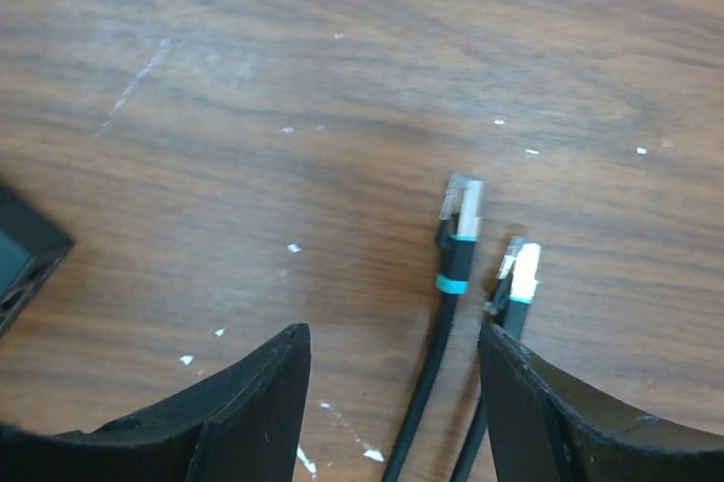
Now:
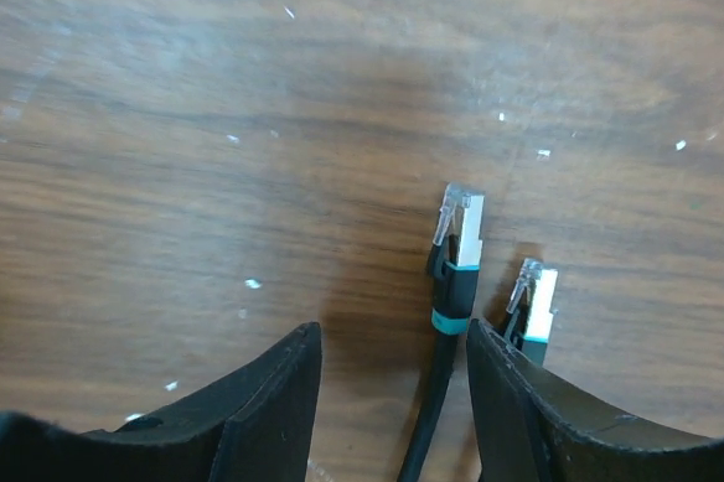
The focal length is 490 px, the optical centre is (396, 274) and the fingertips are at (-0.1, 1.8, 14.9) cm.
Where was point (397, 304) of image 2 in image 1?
[410, 270]
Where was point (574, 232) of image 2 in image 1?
[555, 217]
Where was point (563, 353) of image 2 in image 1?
[545, 319]
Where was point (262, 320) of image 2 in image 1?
[299, 279]
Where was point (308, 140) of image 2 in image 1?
[346, 134]
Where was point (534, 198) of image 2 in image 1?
[523, 188]
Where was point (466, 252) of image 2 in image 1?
[465, 226]
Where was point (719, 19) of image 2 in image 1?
[671, 52]
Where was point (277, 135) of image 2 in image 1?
[322, 129]
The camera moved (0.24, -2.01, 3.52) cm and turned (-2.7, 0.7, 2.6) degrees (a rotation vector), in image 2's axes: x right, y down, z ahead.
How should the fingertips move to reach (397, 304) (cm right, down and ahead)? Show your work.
Match in image 1: (410, 270)
Lens distortion: small
Without the rotation = (410, 270) rotated by (2.7, -0.7, -2.6) degrees = (403, 246)
Parallax in y = 246 − 304 = -58 px
Pixels from centre = 246 − 274 = -28 px
Depth = (focal length × move down − pixels from centre × move ahead) / parallax = (490 × (-2.01) − (-28) × 3.52) / (-58) = (-984.9 − (-98.56)) / (-58) = -886.34 / (-58) = 15.3 cm
Right of the camera = (x − centre x) × depth / focal length = (397 − 396) × 15.3 / 490 = 0.0 cm
Down from the camera = (y − centre y) × depth / focal length = (304 − 274) × 15.3 / 490 = 0.9 cm
From the fingertips = (right, down, depth) − fingertips = (0.0, 0.9, 15.3) − (-0.1, 1.8, 14.9) = (0.1, -0.9, 0.4) cm
If I closed now, would that point be between the fingertips? maybe
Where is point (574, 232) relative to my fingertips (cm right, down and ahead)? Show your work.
Match in image 1: (555, 217)
Lens distortion: small
Without the rotation = (555, 217) rotated by (2.7, -0.7, -2.6) degrees = (546, 187)
Parallax in y = 187 − 232 = -45 px
Pixels from centre = 187 − 274 = -87 px
Depth = (focal length × move down − pixels from centre × move ahead) / parallax = (490 × (-2.01) − (-87) × 3.52) / (-45) = (-984.9 − (-306.24)) / (-45) = -678.66 / (-45) = 15.1 cm
Right of the camera = (x − centre x) × depth / focal length = (574 − 396) × 15.1 / 490 = 5.5 cm
Down from the camera = (y − centre y) × depth / focal length = (232 − 274) × 15.1 / 490 = -1.3 cm
From the fingertips = (right, down, depth) − fingertips = (5.5, -1.3, 15.1) − (-0.1, 1.8, 14.9) = (5.6, -3.1, 0.2) cm
If I closed now, would that point be between the fingertips? no
